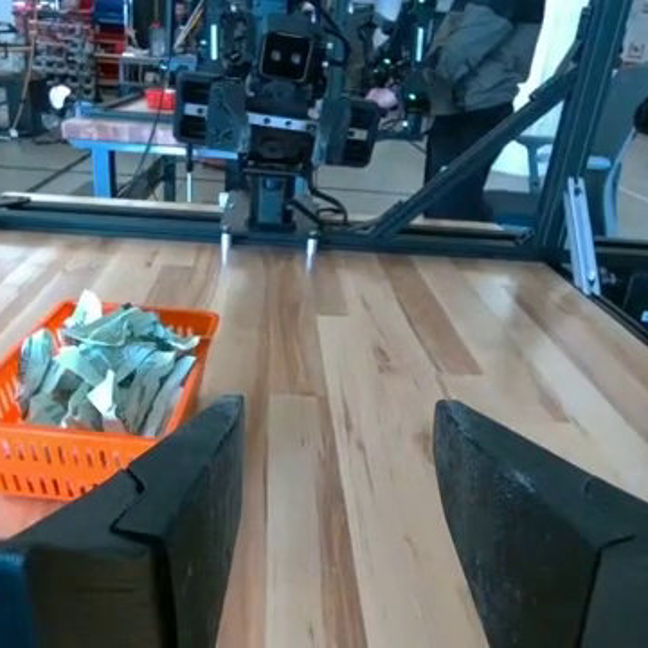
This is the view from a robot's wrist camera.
How far laterally do the gripper fingers have to travel to be aligned with the orange bin located at (45, 461)? [inches] Just the number. Positive means right.
Answer:
-5.4
The orange bin located at (45, 461) relative to the end effector axis, up/down, as seen from the wrist camera? [inches] Just the number. Use signs: + is down.
Answer:
4.2
How far to go forward till I'm level with the orange bin located at (45, 461)? [inches] Just the number.
Answer:
6.1
